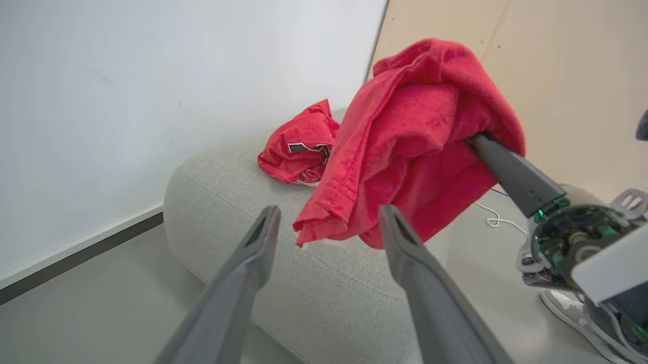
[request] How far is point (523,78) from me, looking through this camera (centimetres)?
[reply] Approx. 108.7 cm.
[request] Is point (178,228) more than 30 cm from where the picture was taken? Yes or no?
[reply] Yes.
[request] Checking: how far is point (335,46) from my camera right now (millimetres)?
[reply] Approx. 1125 mm.
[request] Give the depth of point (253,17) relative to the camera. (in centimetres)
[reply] Approx. 71.6 cm.
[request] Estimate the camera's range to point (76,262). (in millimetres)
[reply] Approx. 588 mm.
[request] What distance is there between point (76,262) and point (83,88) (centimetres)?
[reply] Approx. 42.9 cm.
